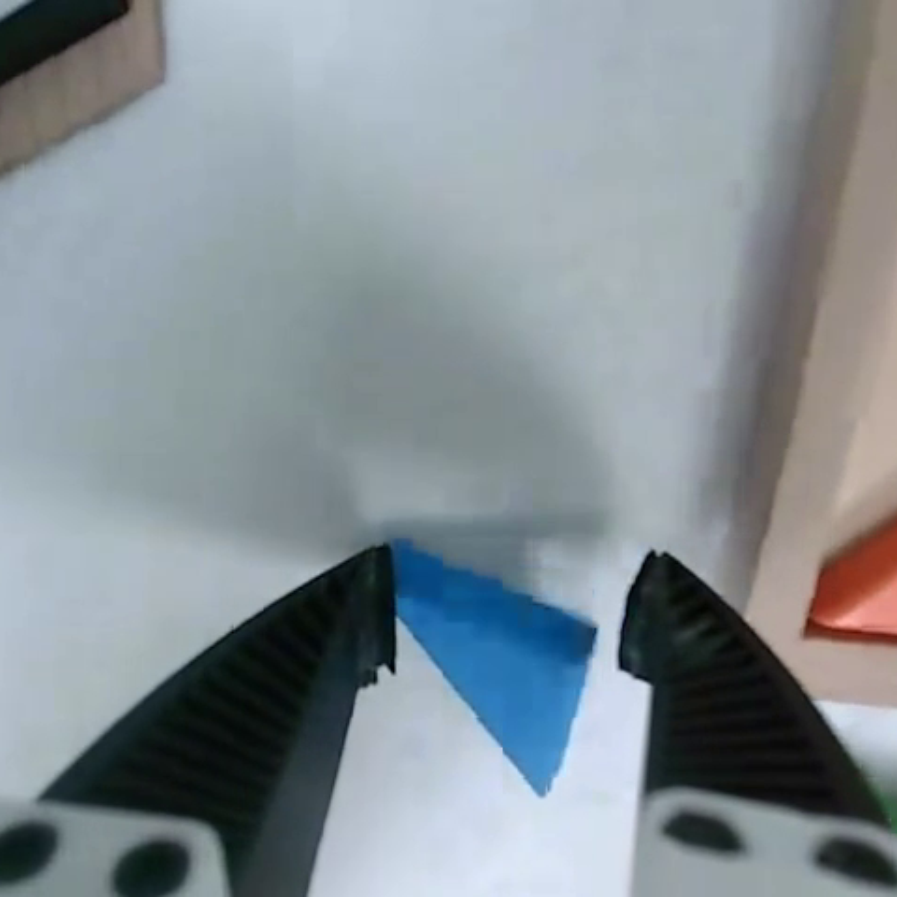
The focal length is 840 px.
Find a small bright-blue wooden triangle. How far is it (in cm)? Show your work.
Position in the image: (498, 645)
Edge pixels: (448, 684), (551, 603)
Size in pixels = sqrt((551 - 448)**2 + (684 - 603)**2) = 131 px
True size ~ 1.9 cm
Distance = focal length * true size / size in pixels = 840 * 1.9 / 131 = 12.2 cm
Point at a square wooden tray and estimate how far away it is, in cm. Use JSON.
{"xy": [871, 281], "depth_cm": 11.7}
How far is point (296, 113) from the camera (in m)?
0.106
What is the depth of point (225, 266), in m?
0.111
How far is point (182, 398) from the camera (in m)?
0.116
